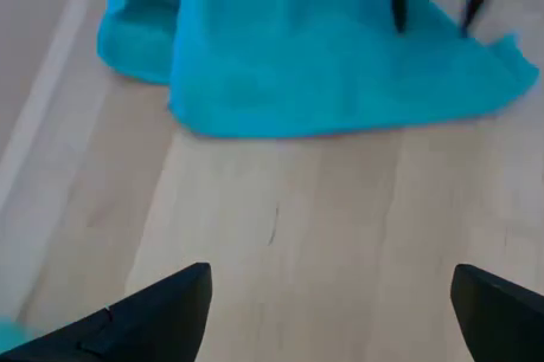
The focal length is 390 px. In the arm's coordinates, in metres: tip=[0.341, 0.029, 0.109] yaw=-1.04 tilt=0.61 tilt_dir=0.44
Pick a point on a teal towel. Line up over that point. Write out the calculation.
Teal towel: pixel (283, 69)
Spot straight below the gripper: (304, 301)
Offset right in the picture ≈ -0.013 m
Offset up in the picture ≈ 0.149 m
Picture right, in the arm's axes = (cos(yaw), sin(yaw)) = (cos(-1.04), sin(-1.04)) = (0.506, -0.862)
Picture up, in the arm's axes = (-sin(yaw), cos(yaw)) = (0.862, 0.506)
Move = offset right × picture right + offset up × picture up = -0.013 × (0.506, -0.862) + 0.149 × (0.862, 0.506) = (0.122, 0.087) m
Target = tip + move = (0.341, 0.029) + (0.122, 0.087) = (0.463, 0.116) m
Distance to move = √(0.122² + 0.087²) = 0.150 m
Already lined up (within 0.02 m)? 0.150 ≥ 0.02, so no
